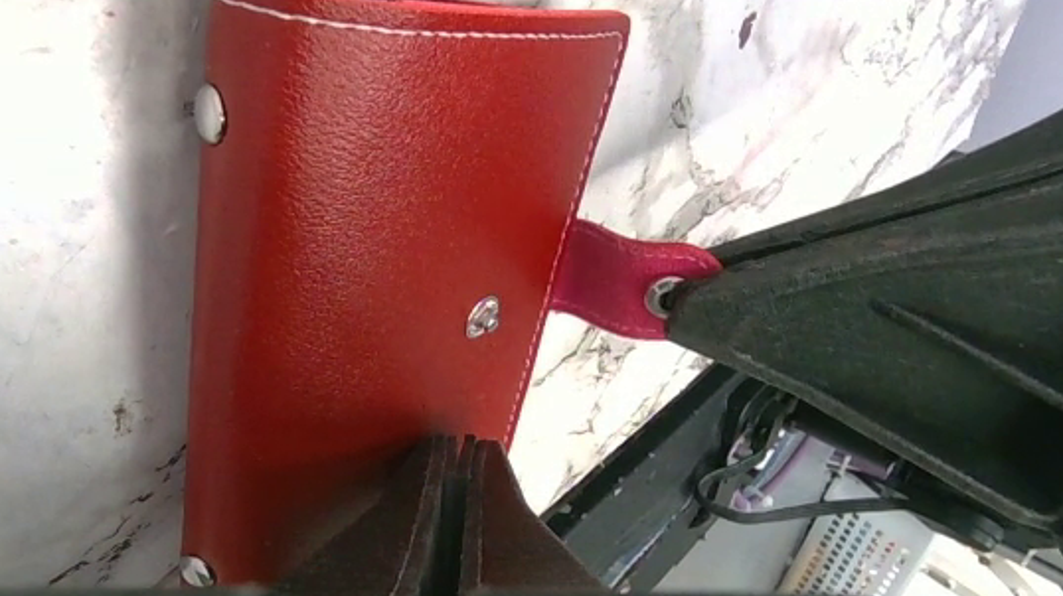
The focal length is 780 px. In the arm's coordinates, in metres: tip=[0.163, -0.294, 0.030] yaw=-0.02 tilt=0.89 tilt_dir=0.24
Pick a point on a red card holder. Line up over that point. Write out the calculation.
Red card holder: pixel (400, 162)
Going straight down, the gripper lands at: (388, 411)
Gap right in the picture ≈ -0.013 m
Gap up in the picture ≈ 0.066 m
Picture right, in the arm's axes = (cos(yaw), sin(yaw)) = (cos(-0.02), sin(-0.02)) = (1.000, -0.020)
Picture up, in the arm's axes = (-sin(yaw), cos(yaw)) = (0.020, 1.000)
Move = gap right × picture right + gap up × picture up = -0.013 × (1.000, -0.020) + 0.066 × (0.020, 1.000) = (-0.012, 0.066) m
New position = tip + move = (0.163, -0.294) + (-0.012, 0.066) = (0.151, -0.228) m
Distance to move = √((-0.012)² + 0.066²) = 0.067 m
Lined up to begin with (within 0.02 m)? 0.067 ≥ 0.02, so no
